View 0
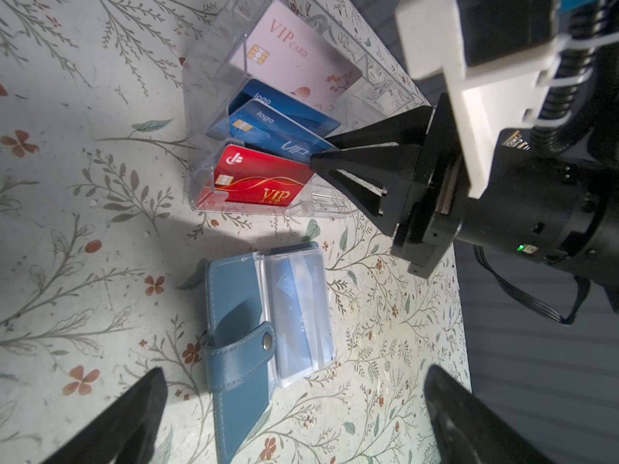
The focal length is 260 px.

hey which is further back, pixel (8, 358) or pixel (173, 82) pixel (173, 82)
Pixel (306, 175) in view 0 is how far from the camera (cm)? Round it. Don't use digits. twenty-two centimetres
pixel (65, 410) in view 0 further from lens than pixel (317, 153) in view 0 no
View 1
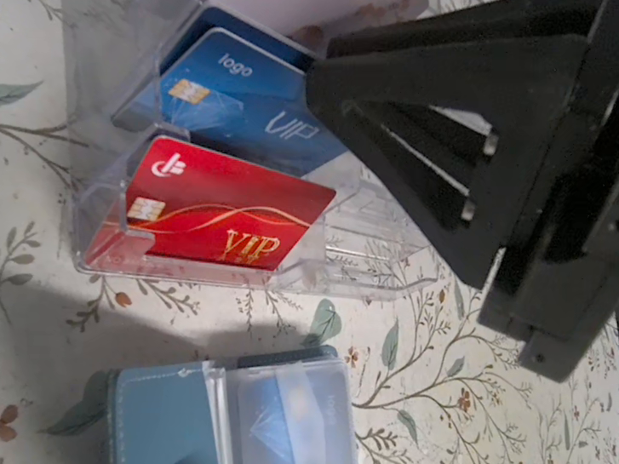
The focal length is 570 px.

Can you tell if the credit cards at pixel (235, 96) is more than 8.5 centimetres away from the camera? yes
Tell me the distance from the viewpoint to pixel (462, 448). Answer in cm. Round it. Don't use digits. thirty-seven centimetres
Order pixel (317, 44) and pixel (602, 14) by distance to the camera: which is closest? pixel (602, 14)
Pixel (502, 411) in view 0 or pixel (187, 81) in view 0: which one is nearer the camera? pixel (187, 81) in view 0
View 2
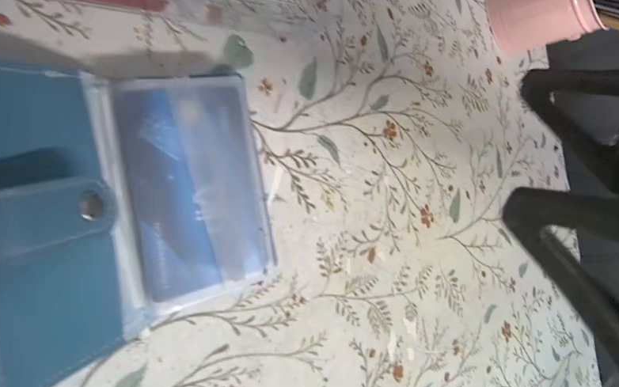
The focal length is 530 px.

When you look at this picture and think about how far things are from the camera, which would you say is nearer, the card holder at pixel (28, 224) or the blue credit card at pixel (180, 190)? the card holder
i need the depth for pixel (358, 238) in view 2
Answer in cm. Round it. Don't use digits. thirty-seven centimetres
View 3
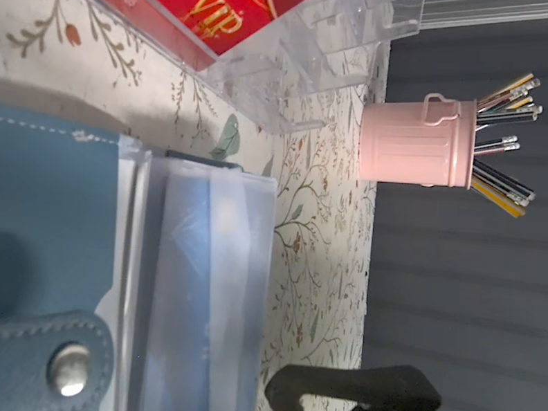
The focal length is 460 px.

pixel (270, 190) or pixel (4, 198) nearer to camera pixel (4, 198)
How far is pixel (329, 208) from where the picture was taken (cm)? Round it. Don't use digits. forty-six centimetres
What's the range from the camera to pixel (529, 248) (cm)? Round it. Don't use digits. seventy-six centimetres
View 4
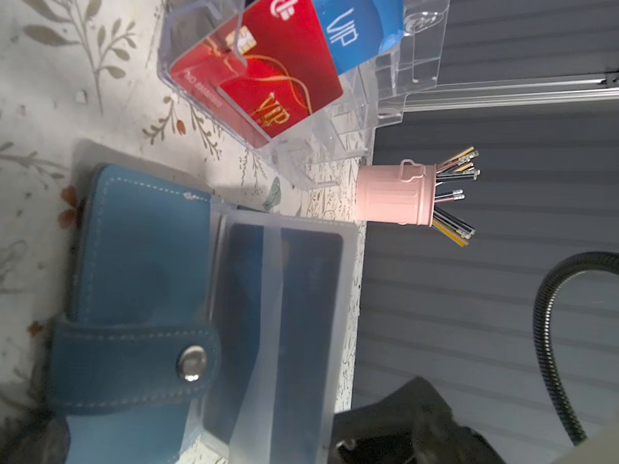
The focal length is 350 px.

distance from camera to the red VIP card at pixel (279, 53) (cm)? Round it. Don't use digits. fourteen centimetres
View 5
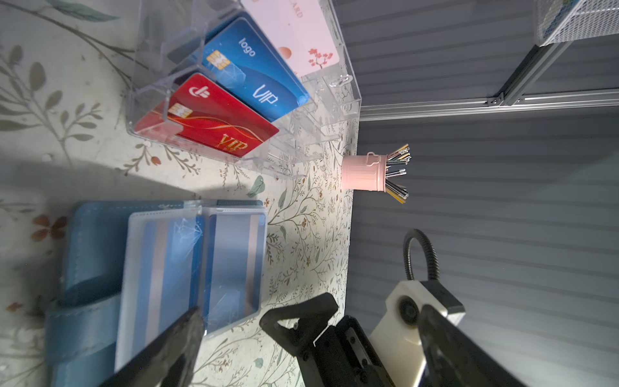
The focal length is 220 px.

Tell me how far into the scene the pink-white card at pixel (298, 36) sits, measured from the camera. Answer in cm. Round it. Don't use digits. fifteen centimetres
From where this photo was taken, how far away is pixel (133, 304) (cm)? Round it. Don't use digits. eleven centimetres
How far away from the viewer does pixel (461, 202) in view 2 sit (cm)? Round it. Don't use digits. forty-eight centimetres
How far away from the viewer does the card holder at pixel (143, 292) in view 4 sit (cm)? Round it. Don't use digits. ten centimetres
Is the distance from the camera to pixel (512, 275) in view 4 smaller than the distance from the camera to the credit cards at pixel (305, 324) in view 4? no
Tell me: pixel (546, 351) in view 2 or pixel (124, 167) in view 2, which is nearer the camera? pixel (124, 167) in view 2
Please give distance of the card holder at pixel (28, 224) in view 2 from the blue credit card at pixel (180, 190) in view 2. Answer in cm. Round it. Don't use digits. eight centimetres
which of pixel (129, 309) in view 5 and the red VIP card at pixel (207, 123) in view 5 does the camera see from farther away the red VIP card at pixel (207, 123) in view 5
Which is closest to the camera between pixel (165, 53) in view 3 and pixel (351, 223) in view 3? pixel (165, 53) in view 3
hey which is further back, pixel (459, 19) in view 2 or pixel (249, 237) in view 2 pixel (459, 19) in view 2
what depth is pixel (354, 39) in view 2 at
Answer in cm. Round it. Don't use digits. thirty-nine centimetres
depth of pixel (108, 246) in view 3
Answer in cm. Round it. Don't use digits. twelve centimetres
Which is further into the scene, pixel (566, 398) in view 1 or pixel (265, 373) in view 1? pixel (566, 398) in view 1
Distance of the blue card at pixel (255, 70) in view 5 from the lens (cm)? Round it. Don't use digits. fourteen centimetres
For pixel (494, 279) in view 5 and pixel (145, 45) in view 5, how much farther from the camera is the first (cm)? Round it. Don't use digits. fifty-one centimetres
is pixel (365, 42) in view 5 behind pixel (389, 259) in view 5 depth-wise no
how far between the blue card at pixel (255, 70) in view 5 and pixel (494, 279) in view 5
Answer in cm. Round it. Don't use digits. eighty-three centimetres
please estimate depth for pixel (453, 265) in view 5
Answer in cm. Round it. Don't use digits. sixty-nine centimetres
